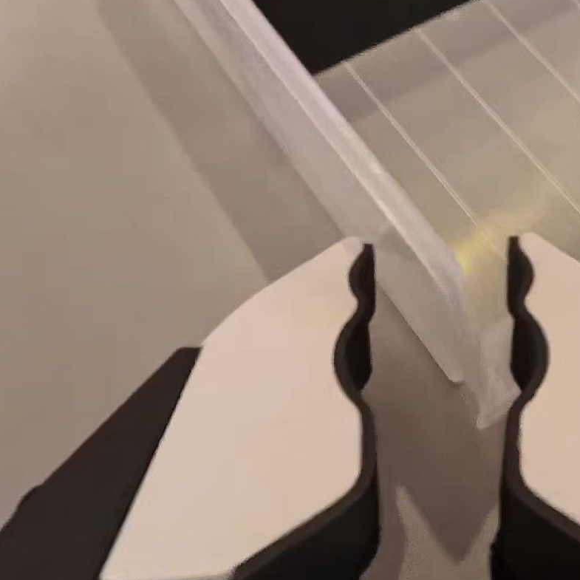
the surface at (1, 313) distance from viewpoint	8.7 in.
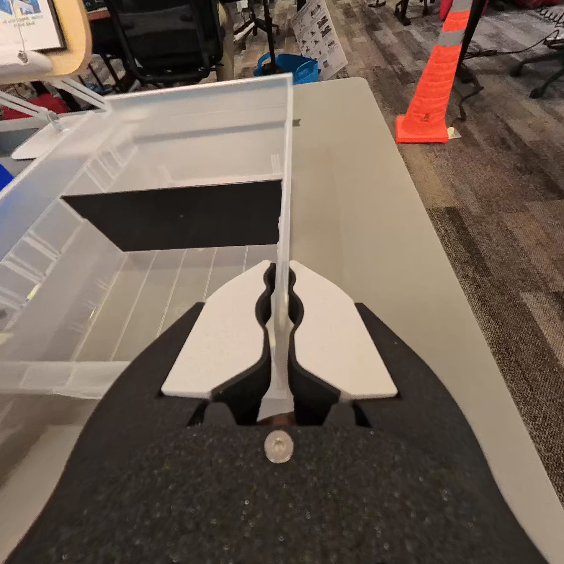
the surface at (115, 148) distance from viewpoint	10.4 in.
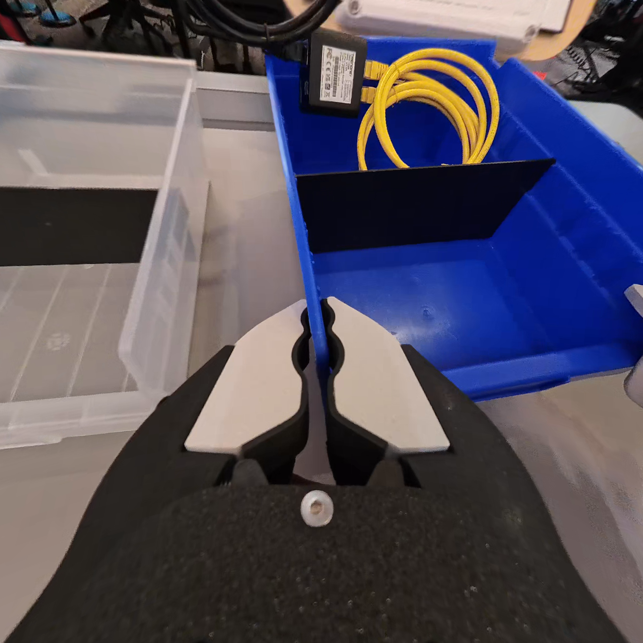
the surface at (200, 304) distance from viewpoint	9.2 in.
